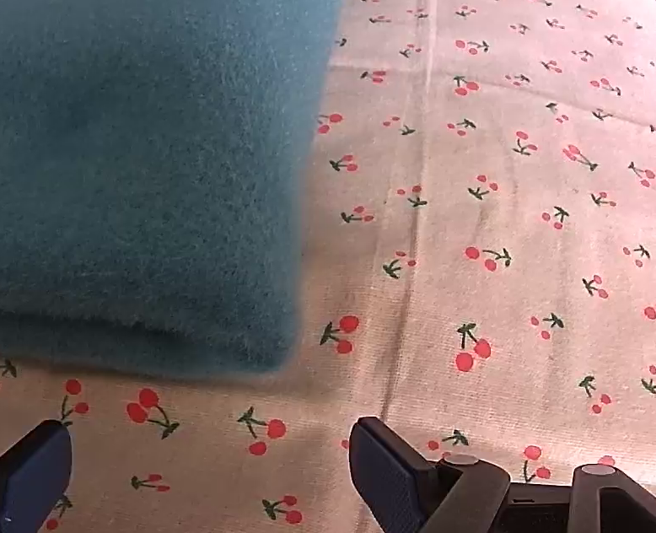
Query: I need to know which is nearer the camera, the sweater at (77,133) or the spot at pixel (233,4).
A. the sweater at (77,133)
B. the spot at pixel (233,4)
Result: A
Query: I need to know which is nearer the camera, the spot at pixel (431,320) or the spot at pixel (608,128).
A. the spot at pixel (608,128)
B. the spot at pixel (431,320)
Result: B
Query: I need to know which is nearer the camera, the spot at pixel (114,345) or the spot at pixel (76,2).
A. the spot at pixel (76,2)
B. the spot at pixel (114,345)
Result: B
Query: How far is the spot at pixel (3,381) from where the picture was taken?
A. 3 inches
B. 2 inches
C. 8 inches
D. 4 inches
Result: C
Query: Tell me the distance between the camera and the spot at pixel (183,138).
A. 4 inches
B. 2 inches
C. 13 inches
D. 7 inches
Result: D
